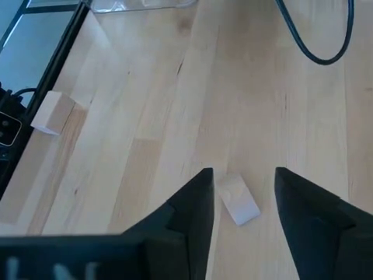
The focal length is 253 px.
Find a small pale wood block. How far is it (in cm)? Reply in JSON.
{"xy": [237, 199], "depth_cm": 27.7}
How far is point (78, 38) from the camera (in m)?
0.482
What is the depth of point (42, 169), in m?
0.378
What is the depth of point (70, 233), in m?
0.329
